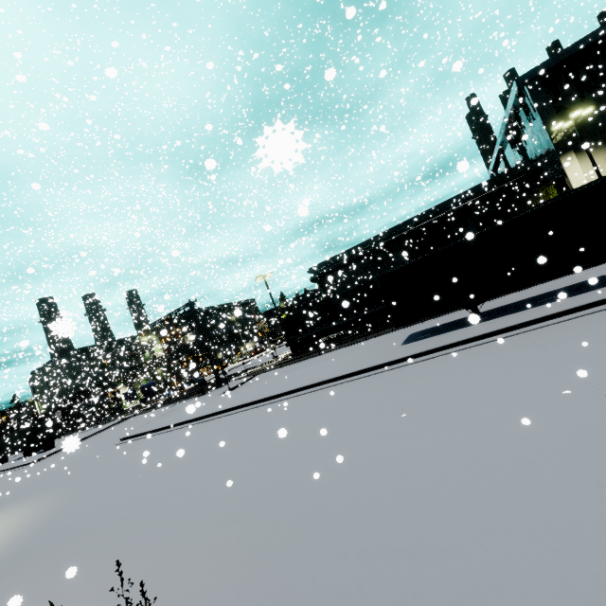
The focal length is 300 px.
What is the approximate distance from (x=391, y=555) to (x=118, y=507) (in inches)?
351

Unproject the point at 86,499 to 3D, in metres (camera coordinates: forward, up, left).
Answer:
(11.03, -7.15, 7.88)

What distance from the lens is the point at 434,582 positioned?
10.5 feet

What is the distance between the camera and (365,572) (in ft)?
11.9

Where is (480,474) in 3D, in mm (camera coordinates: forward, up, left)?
(4473, -2537, -2621)

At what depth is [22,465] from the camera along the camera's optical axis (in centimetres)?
3028

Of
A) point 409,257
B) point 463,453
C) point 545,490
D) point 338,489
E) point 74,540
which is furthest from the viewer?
point 409,257

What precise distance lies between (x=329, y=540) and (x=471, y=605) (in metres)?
2.02

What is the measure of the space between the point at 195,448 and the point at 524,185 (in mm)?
42634

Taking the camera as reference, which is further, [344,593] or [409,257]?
[409,257]

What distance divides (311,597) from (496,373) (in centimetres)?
675

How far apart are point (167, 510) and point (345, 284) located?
137 ft

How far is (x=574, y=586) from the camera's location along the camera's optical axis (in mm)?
2674

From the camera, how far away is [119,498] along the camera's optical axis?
9.72 m

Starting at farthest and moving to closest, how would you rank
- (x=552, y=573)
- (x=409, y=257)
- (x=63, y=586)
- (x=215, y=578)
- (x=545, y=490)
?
1. (x=409, y=257)
2. (x=63, y=586)
3. (x=215, y=578)
4. (x=545, y=490)
5. (x=552, y=573)

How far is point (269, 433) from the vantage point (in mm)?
10336

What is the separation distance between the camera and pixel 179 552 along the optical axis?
5.52 meters

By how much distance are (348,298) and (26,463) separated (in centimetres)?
3549

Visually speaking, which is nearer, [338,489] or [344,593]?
[344,593]

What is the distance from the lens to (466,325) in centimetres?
1373

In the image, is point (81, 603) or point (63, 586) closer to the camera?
point (81, 603)

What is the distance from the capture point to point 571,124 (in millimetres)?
25609

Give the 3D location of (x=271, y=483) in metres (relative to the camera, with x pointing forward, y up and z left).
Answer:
(6.75, -4.02, 0.71)
